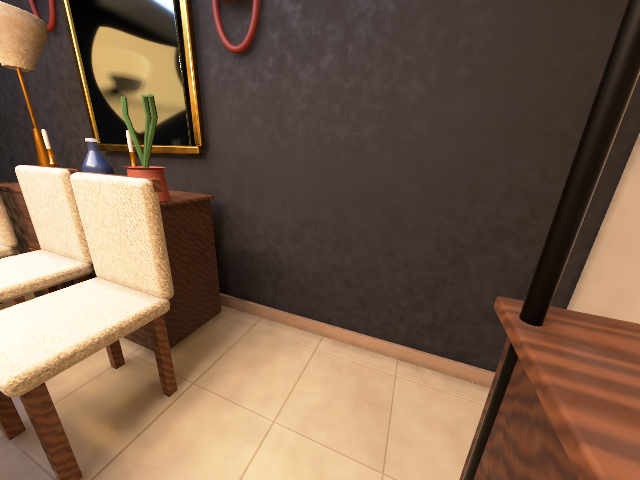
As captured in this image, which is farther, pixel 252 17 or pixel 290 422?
pixel 252 17

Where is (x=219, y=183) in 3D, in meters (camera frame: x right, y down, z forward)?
(-0.677, -0.380, 1.635)

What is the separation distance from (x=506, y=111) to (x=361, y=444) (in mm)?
1491

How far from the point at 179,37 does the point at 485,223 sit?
1.988 m

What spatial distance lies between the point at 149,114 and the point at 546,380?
157.4cm

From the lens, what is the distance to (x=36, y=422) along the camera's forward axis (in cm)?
73.0

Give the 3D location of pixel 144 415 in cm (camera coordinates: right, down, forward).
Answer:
(-78.3, 78.3, 108.4)

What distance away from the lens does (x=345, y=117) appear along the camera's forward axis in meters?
1.222

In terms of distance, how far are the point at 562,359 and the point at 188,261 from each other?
5.284 ft

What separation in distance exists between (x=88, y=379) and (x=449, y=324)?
190.3 centimetres

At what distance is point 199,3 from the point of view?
1.345m

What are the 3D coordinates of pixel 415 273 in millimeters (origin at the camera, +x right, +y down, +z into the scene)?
(513, 180, 1305)

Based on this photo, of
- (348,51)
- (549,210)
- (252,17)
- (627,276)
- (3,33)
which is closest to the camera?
(627,276)

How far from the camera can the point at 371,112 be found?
3.845 feet

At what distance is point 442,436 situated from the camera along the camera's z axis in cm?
105.1

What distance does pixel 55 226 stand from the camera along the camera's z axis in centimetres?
135.6

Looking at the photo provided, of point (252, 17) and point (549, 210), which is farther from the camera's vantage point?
point (252, 17)

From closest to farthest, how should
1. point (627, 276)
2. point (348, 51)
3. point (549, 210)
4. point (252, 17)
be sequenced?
point (627, 276) → point (549, 210) → point (348, 51) → point (252, 17)

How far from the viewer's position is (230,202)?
1644 mm

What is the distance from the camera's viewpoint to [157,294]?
104.4cm

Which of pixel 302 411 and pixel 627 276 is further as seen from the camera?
pixel 302 411

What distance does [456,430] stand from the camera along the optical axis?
3.534 feet

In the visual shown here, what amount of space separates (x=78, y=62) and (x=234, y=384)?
2443 mm
